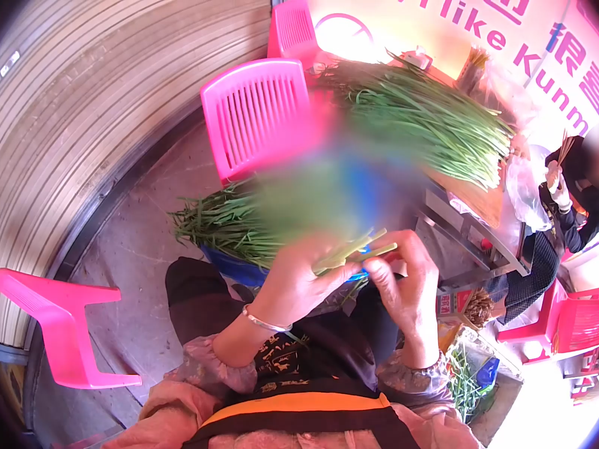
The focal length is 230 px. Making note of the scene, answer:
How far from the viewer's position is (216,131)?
507 mm

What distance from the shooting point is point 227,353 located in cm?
22.9

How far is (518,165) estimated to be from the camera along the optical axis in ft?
1.57

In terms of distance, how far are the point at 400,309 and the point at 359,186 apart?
401mm

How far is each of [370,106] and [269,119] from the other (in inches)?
10.62

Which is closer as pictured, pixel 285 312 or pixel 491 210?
pixel 285 312

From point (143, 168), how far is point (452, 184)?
1.31 metres

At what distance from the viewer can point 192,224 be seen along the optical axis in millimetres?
520

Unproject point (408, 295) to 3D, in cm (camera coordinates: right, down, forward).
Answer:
(11.0, 7.2, 20.6)

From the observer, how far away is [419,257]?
0.20 meters

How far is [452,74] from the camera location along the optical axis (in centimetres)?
74.2

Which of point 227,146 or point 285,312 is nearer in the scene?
point 285,312

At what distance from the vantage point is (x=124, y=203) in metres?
0.91

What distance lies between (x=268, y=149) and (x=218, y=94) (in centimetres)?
22.9

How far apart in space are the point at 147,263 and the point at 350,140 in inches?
36.81

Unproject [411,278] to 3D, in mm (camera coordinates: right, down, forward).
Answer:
(112, 54, 207)

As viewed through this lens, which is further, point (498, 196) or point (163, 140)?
point (163, 140)

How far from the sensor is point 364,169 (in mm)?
550

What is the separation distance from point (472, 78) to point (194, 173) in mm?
1366

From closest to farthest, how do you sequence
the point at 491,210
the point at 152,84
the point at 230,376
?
the point at 230,376
the point at 491,210
the point at 152,84

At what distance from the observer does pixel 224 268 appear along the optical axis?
1.730 feet

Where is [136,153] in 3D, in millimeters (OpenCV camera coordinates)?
(-790, -339, 875)

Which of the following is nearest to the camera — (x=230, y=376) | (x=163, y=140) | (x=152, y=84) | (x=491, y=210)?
(x=230, y=376)
